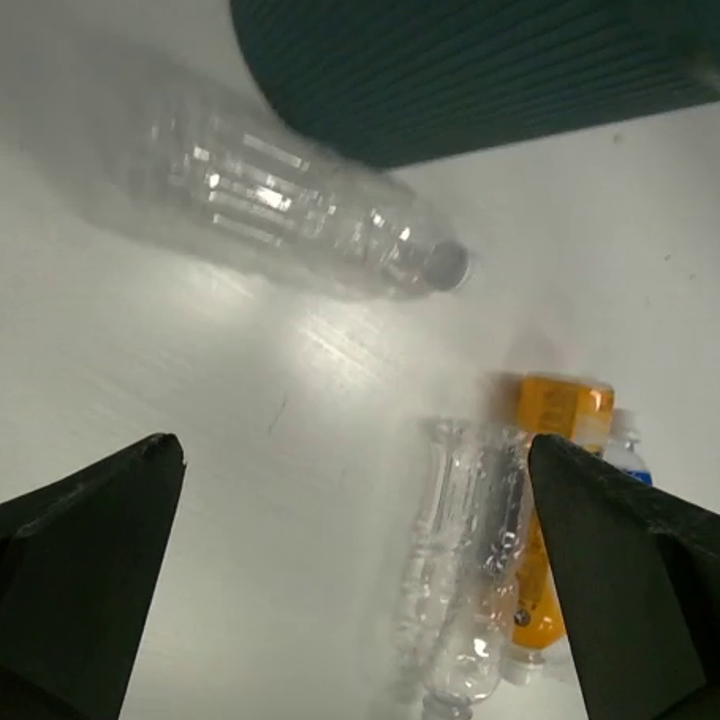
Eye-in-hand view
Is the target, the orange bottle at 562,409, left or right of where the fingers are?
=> right
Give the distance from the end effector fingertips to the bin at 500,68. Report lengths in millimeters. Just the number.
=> 145
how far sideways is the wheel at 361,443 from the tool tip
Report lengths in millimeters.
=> Not in this picture
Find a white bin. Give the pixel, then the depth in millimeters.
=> White bin not found
